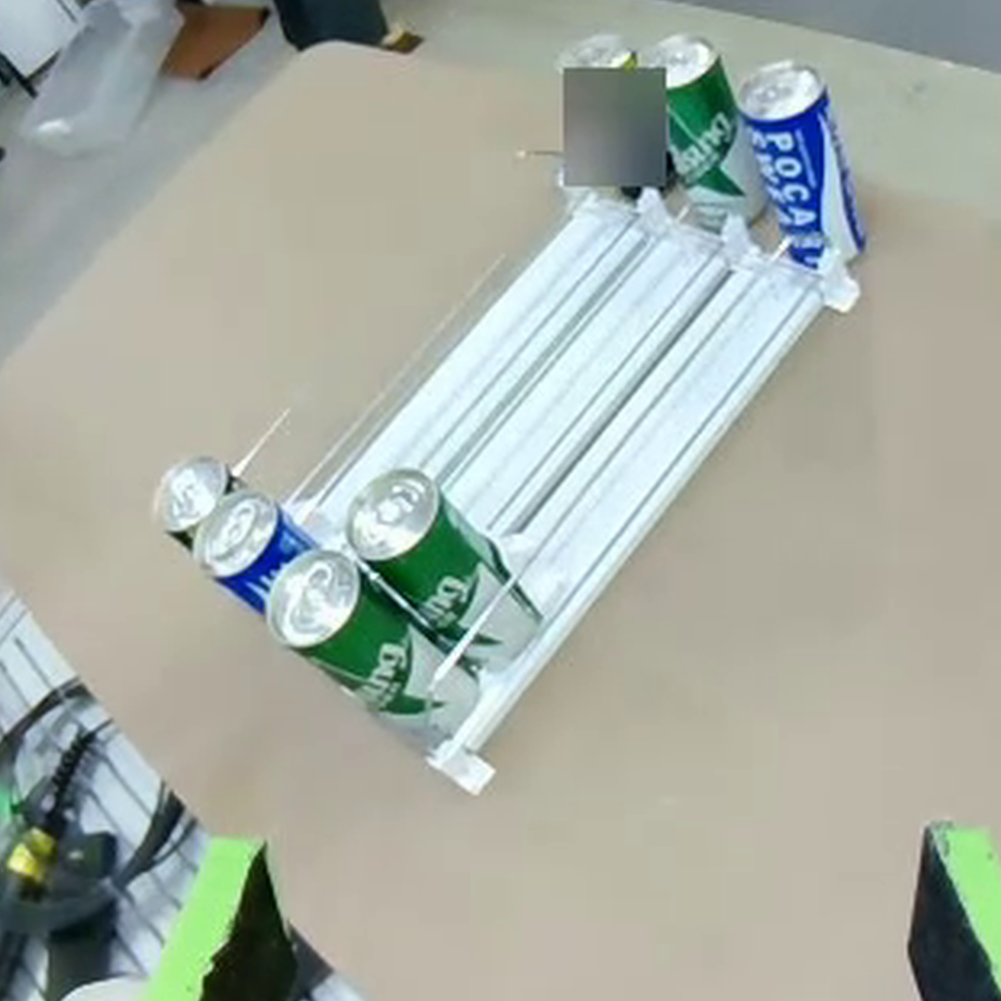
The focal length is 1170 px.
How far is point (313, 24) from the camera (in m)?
2.527
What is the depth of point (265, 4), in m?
3.152
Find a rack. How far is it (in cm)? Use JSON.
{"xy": [600, 362], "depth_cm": 74.5}
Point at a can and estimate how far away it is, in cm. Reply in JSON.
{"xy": [786, 104], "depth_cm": 63.5}
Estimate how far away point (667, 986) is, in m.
0.525
